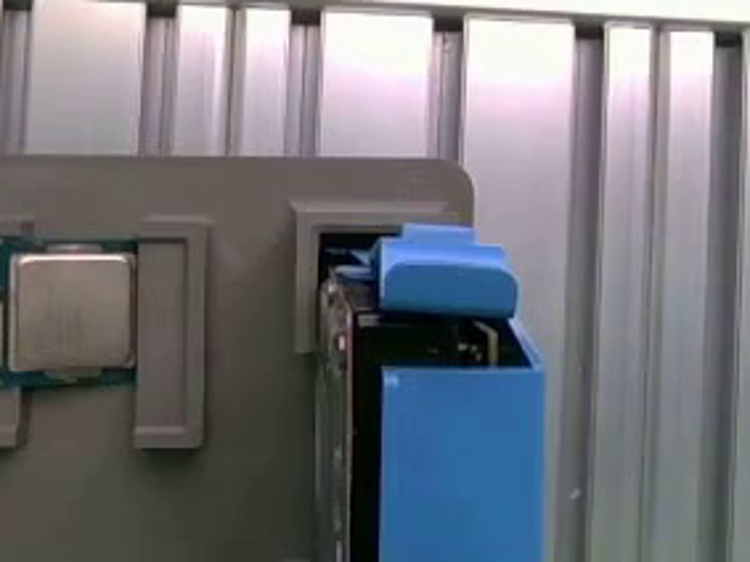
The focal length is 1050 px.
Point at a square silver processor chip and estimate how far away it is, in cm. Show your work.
Pixel: (72, 298)
Endpoints: (9, 311), (133, 311)
Size in the image = 133 - 9 = 124 px
True size ≈ 3.1 cm
Depth = focal length · true size / size in the image = 1050 · 3.1 / 124 = 26.2 cm
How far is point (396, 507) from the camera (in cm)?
12.4
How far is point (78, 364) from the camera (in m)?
0.267
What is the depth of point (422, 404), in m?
0.126
